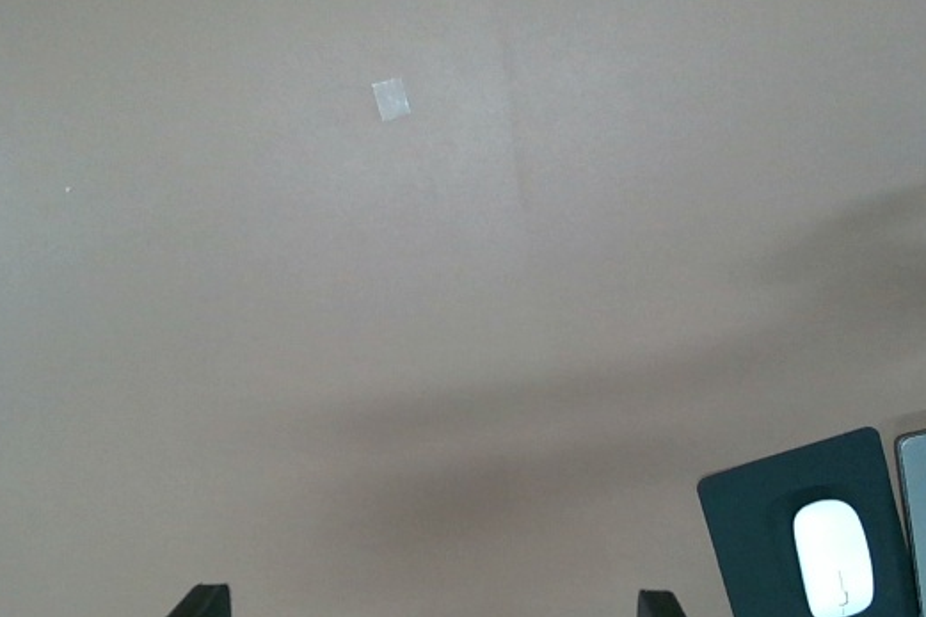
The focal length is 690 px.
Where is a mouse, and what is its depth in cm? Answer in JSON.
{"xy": [832, 548], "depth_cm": 59.0}
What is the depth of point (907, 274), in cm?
56.3
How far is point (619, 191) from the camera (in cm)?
55.7
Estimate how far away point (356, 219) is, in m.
0.564
